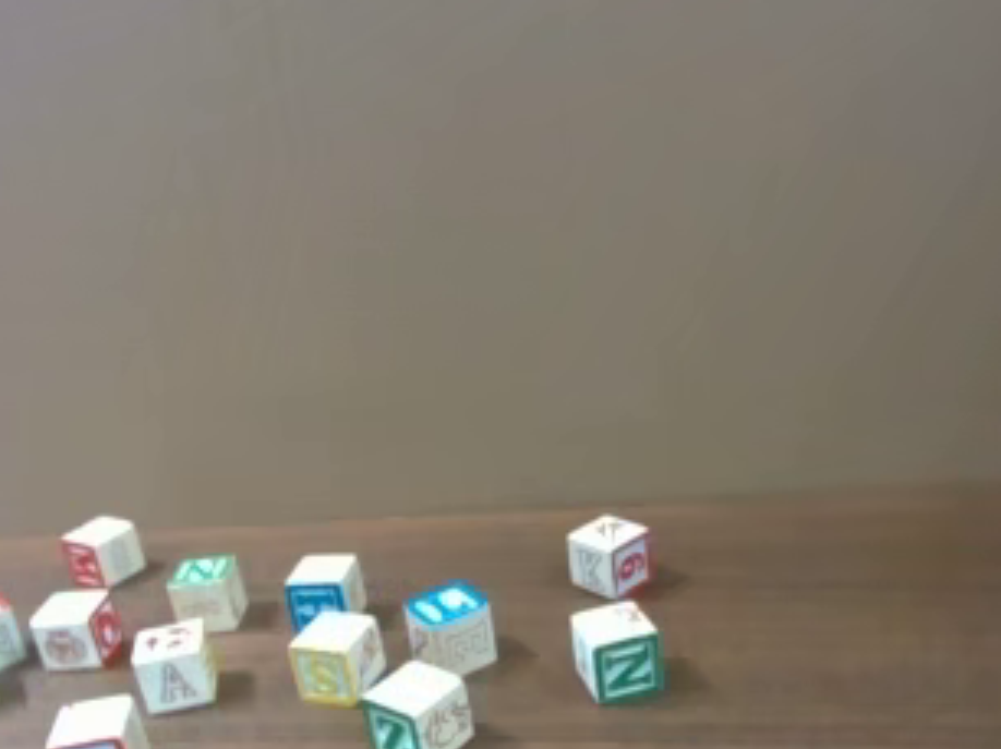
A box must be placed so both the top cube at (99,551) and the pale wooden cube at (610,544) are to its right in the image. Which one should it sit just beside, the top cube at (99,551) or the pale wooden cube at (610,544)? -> The top cube.
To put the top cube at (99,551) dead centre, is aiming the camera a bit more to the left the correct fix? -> Yes.
